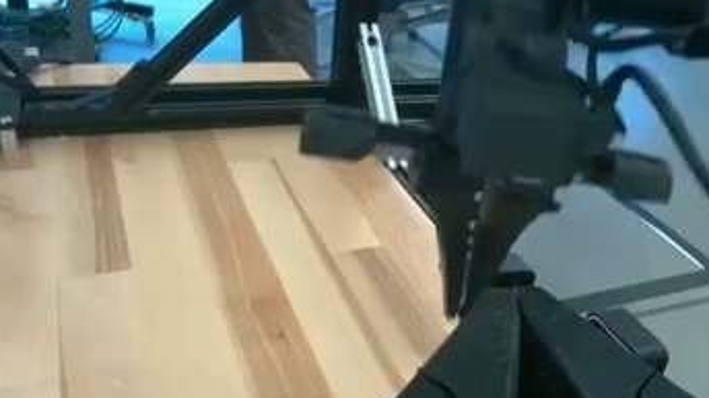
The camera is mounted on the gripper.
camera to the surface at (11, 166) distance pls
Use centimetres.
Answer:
Its depth is about 58.5cm.
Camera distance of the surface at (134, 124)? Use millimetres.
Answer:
I'd say 654mm.
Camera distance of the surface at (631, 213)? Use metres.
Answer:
Roughly 2.339m.
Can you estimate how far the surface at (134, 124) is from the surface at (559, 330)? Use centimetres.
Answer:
Around 62.0cm, point to point.
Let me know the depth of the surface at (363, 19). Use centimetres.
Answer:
Looks like 67.1cm.
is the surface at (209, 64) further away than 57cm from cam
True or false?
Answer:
True.
